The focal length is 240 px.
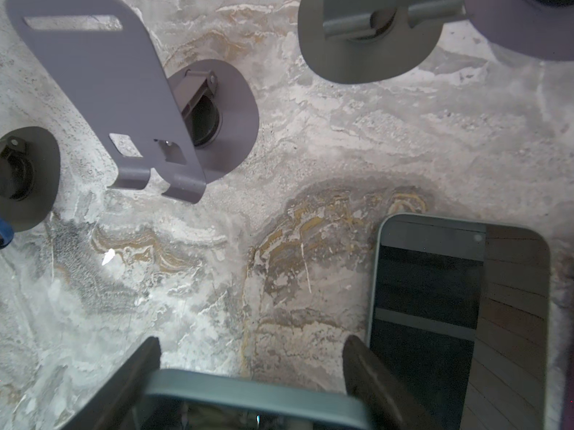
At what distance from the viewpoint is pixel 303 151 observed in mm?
154

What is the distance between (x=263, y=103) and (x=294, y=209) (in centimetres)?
7.0

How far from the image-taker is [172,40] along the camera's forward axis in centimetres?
17.3

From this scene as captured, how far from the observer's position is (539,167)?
0.469 feet

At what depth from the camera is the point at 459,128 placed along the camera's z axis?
148 mm

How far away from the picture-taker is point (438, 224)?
136 millimetres

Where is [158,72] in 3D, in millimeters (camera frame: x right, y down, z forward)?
(-45, -47, 79)

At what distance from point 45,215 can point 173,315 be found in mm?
131

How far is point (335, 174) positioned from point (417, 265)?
6.2 cm

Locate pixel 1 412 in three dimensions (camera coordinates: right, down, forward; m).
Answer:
(-0.208, 0.136, 0.152)

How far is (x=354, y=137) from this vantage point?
15.2 centimetres

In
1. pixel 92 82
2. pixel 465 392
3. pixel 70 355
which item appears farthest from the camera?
pixel 70 355

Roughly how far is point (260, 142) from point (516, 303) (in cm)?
15.2

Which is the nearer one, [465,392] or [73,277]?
[465,392]

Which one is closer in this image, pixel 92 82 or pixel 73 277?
pixel 92 82

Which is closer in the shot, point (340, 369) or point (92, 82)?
point (92, 82)

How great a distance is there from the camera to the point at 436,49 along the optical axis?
154mm

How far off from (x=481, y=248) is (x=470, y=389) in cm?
6.2

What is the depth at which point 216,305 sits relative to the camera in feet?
0.486

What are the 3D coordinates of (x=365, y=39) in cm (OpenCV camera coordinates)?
(4.7, -10.1, 15.8)

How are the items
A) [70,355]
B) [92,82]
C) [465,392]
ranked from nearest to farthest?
[92,82], [465,392], [70,355]

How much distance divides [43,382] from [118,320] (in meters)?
0.073

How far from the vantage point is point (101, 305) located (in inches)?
6.09
